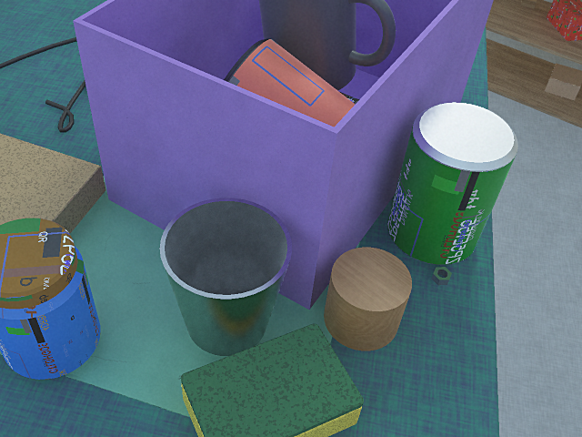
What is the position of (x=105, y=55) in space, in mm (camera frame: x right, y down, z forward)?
(-124, -109, 426)

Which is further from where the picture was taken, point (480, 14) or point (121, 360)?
point (480, 14)

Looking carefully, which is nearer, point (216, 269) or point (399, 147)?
point (216, 269)

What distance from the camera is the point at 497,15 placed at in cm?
207.2

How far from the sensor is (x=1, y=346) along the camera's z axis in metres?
0.40

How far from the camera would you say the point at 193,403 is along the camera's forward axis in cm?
39.2

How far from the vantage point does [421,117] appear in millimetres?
473

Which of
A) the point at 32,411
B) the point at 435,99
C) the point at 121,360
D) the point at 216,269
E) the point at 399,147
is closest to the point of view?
the point at 32,411

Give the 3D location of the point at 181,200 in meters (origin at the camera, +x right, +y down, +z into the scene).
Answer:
(-0.083, -0.013, 0.485)

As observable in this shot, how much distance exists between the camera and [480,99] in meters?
0.68

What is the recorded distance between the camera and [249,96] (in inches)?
14.86

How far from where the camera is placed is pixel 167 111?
427 millimetres

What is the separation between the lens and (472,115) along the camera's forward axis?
0.48 m

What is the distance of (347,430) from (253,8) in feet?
1.29

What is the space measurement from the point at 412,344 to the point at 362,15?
34.6cm

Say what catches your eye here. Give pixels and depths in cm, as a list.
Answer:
- can (449, 181): 45.4 cm
- cup (225, 265): 47.1 cm
- mug (326, 35): 49.8 cm

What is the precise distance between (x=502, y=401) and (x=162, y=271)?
3.593 feet

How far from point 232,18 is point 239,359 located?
0.32m
